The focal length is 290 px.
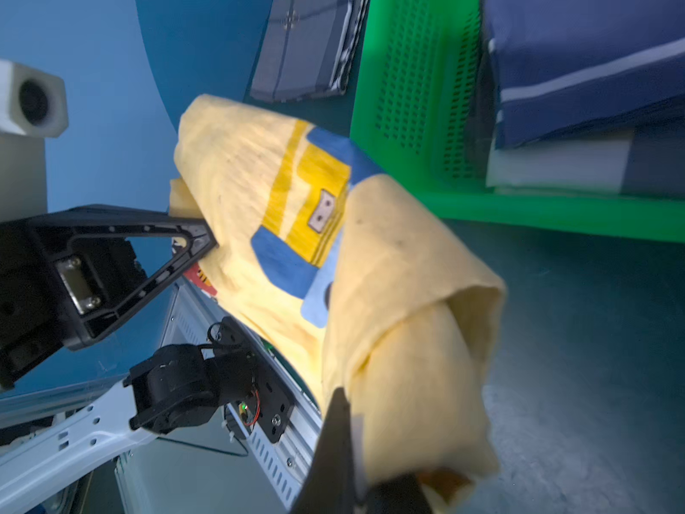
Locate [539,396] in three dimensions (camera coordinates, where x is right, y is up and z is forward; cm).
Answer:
(15.7, -10.3, 23.1)

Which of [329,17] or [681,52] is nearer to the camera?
[681,52]

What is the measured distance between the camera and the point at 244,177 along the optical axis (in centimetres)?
15.3

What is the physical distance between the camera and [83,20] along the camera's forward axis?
0.40m

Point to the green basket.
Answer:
(604, 213)

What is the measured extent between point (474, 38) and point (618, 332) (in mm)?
271

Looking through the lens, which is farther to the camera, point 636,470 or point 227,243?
point 636,470

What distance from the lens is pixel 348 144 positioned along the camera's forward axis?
0.431 feet

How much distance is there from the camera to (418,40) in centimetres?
26.5

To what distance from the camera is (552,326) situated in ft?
0.75

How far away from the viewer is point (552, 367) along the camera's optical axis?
0.23m

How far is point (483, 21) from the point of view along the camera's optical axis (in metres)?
0.25

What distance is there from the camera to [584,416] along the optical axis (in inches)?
8.42

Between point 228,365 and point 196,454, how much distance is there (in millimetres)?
273

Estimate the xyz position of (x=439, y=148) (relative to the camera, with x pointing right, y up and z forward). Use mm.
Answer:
(100, 103, 290)

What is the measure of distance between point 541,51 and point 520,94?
3.0cm

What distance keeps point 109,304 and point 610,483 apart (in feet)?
1.12

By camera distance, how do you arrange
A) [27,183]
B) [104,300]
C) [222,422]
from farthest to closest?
[222,422], [104,300], [27,183]
